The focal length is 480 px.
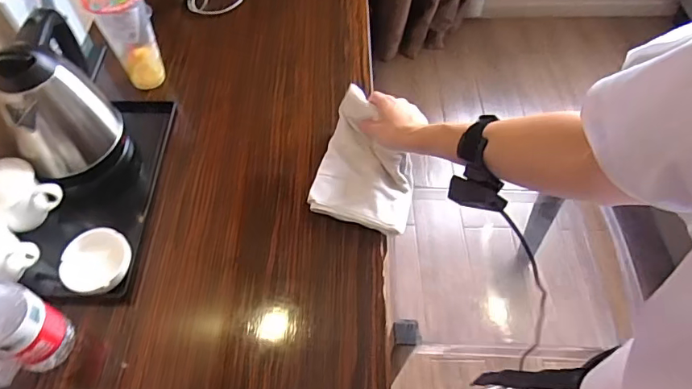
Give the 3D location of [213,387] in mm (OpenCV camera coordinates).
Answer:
(-158, 226, 576)

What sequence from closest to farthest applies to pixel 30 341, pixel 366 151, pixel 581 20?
pixel 30 341 < pixel 366 151 < pixel 581 20

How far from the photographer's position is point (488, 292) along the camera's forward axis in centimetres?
150.2

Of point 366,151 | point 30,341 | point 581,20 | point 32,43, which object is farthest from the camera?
point 581,20

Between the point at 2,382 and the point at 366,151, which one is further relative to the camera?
the point at 366,151

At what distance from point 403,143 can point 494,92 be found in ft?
5.07

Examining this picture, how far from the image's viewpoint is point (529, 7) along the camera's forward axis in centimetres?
199.8

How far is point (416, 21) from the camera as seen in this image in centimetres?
180.1

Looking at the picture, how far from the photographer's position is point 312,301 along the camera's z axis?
63.7cm

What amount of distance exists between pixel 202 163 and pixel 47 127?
21.8 centimetres

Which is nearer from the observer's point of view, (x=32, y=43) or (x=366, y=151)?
(x=32, y=43)

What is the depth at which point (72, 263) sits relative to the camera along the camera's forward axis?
24.25 inches

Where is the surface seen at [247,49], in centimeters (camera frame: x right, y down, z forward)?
(-19.6, -28.8, 92.1)

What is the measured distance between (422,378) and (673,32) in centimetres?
116.2

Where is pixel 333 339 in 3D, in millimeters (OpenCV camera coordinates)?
(-17, 183, 627)

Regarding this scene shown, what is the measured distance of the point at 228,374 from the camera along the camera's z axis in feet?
1.92

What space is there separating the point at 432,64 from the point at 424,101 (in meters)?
0.15

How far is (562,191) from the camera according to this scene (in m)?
0.48

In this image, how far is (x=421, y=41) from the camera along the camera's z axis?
6.191ft

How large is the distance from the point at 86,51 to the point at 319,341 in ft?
2.20

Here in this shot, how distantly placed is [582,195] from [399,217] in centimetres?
26.6

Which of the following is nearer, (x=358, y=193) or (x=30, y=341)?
(x=30, y=341)

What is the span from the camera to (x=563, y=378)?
56.6 cm
